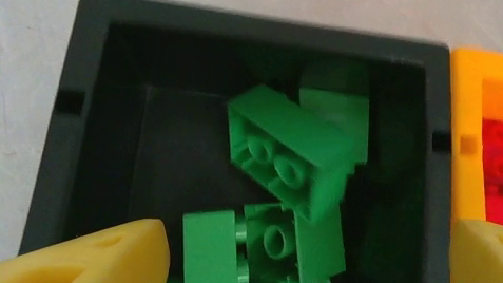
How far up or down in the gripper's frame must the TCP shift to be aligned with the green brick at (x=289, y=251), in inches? Down by 2.3 in
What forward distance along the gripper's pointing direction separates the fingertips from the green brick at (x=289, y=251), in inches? 2.0 in
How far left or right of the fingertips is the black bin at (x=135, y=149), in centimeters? Left by 7.5 cm
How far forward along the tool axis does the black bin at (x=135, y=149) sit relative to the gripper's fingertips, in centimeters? 8.1 cm
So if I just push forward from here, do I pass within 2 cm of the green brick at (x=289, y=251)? No
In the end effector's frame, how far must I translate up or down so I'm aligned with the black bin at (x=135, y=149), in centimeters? Down by 3.0 cm
